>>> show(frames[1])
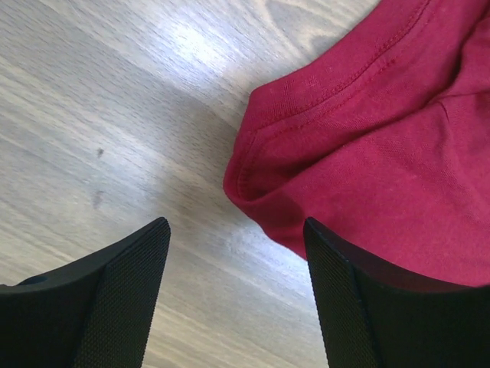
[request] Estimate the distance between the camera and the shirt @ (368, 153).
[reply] about 15.7 cm
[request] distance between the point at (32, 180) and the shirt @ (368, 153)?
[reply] about 17.8 cm
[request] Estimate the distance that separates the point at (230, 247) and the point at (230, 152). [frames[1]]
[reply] about 5.6 cm
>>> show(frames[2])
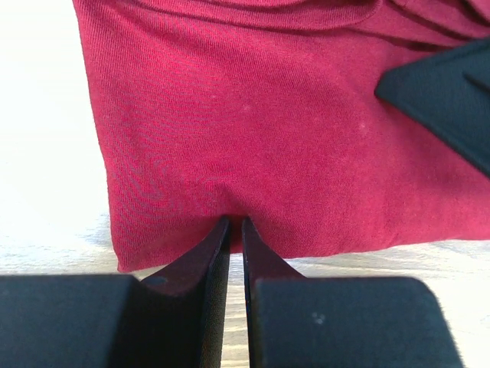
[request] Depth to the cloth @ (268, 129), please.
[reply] about 14.3 cm
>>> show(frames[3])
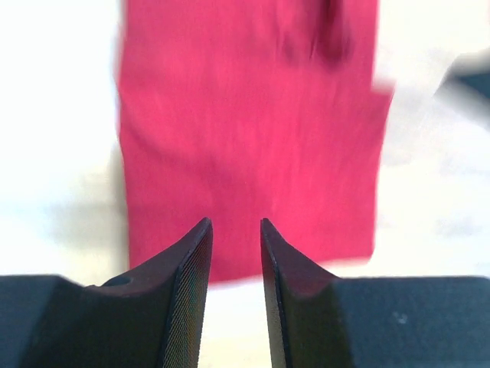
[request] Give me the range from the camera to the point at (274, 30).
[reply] about 25.7 cm
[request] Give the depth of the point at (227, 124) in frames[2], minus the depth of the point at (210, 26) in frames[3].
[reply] -9.5 cm
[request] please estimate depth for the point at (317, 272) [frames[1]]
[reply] about 12.6 cm
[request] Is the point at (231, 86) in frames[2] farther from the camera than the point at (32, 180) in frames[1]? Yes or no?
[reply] no
